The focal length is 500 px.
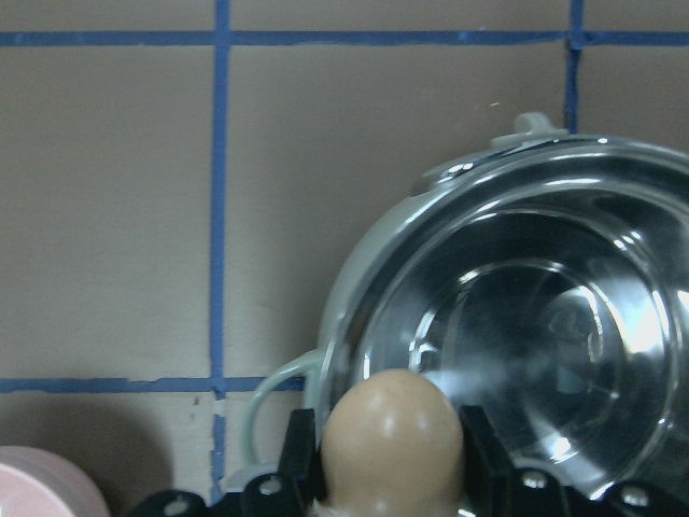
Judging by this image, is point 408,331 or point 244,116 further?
point 244,116

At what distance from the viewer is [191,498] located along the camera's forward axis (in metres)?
0.107

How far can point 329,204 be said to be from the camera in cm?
35.1

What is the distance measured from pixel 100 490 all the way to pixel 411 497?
0.311 meters

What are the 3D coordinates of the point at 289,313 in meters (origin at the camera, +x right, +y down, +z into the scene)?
(-0.041, 0.038, 0.354)

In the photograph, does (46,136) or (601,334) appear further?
(46,136)

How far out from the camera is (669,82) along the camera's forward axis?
1.144 feet

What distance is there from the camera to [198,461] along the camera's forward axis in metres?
0.356

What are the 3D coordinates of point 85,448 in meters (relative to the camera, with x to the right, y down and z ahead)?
(-0.185, 0.133, 0.353)

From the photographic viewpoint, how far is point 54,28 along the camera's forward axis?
0.343 metres

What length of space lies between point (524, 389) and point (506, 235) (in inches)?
3.95

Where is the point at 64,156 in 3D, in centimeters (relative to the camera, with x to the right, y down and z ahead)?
(-19.8, -7.2, 34.8)

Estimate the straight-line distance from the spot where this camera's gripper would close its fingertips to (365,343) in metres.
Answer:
0.085

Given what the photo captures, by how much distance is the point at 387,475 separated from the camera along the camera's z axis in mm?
130

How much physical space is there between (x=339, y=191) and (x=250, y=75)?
101 mm

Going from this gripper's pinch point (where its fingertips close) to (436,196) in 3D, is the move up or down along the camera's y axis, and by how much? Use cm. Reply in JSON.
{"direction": "up", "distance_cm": 8.7}

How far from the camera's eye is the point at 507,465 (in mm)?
120

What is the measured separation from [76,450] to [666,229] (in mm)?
404

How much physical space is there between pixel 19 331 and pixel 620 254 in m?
0.400

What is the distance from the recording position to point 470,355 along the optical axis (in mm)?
308

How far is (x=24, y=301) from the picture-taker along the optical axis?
0.352 metres

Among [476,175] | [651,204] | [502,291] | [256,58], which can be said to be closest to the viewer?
[476,175]

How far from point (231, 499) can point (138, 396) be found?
0.893 ft

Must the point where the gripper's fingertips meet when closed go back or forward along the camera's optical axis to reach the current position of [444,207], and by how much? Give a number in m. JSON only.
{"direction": "forward", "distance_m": 0.071}

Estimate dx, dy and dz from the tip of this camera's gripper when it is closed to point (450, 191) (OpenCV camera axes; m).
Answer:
(0.035, -0.089, 0.068)

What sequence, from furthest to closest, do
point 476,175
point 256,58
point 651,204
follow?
point 256,58 > point 651,204 > point 476,175

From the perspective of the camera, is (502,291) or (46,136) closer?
(502,291)
